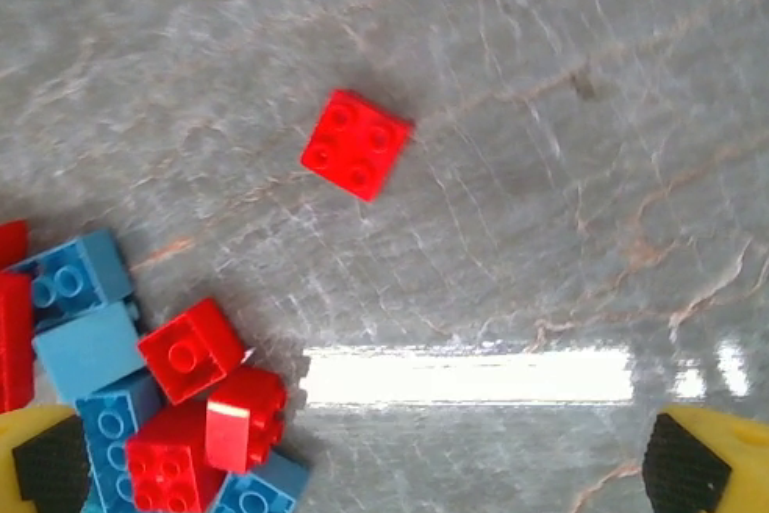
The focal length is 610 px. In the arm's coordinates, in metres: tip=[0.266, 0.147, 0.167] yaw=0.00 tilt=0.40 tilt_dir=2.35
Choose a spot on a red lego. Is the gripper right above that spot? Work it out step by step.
Red lego: pixel (194, 349)
Where the gripper would land: (477, 229)
Error right in the image ≈ -0.112 m
Error up in the image ≈ -0.053 m
Image right, in the arm's axes = (cos(yaw), sin(yaw)) = (cos(0.00), sin(0.00)) = (1.000, 0.000)
Image up, in the arm's axes = (-sin(yaw), cos(yaw)) = (0.000, 1.000)
Move = error right * image right + error up * image up = -0.112 * (1.000, 0.000) + (-0.053) * (0.000, 1.000) = (-0.112, -0.053) m
Goal = tip + move = (0.266, 0.147) + (-0.112, -0.053) = (0.154, 0.094) m
Distance to move = sqrt((-0.112)^2 + (-0.053)^2) = 0.124 m
Lined up (within 0.02 m)? 0.124 >= 0.02, so no
